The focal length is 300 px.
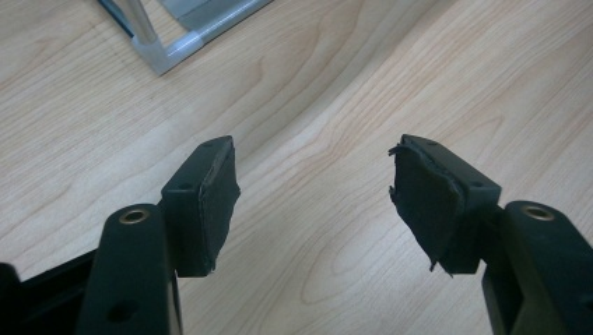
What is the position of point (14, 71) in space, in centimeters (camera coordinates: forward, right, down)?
(18.3, -17.1, -5.8)

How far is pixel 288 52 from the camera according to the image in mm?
203

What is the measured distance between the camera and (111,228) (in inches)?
2.74

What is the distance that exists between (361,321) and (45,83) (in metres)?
0.229

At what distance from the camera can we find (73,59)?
189mm

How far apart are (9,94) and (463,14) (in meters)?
0.308

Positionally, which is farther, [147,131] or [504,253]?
[147,131]

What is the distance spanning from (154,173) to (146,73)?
0.221ft

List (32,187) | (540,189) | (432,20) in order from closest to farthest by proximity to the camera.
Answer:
(32,187) → (540,189) → (432,20)

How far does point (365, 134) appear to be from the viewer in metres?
0.189

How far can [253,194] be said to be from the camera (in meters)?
0.172

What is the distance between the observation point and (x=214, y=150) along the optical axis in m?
0.099

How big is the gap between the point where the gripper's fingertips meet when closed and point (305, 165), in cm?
7.2

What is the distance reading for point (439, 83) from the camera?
0.206 m

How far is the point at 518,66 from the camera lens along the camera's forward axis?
216 mm

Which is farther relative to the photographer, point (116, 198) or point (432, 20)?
point (432, 20)

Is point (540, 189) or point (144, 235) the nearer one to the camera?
point (144, 235)

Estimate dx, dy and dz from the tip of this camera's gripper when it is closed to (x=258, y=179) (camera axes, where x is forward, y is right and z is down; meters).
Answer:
(0.067, -0.027, 0.011)

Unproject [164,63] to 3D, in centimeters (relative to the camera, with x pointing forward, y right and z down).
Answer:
(18.4, -8.1, -6.4)

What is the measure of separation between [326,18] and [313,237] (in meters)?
0.153

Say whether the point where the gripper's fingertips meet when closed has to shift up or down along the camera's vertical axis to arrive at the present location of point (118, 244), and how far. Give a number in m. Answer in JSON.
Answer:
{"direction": "down", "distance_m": 0.021}

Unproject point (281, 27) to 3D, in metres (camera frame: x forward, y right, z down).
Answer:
(0.209, -0.010, -0.097)

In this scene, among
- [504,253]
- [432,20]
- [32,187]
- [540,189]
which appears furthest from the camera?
[432,20]

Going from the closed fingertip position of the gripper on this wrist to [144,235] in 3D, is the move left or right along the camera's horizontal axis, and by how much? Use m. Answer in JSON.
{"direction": "left", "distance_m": 0.039}

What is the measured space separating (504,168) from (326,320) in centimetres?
14.4

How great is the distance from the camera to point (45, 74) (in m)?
0.184

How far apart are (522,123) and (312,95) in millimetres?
142
